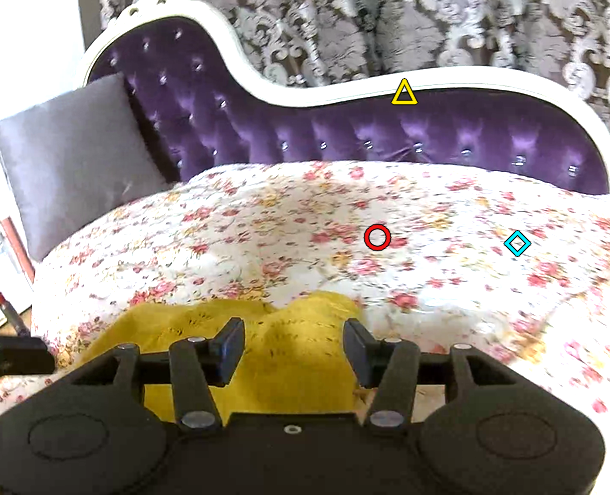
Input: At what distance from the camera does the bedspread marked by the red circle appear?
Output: It's 35.7 cm away.
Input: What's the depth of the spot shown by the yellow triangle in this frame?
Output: 51.0 cm.
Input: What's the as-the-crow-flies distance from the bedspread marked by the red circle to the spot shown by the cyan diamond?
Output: 16.8 cm
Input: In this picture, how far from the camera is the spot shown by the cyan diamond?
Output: Its depth is about 30.6 cm.
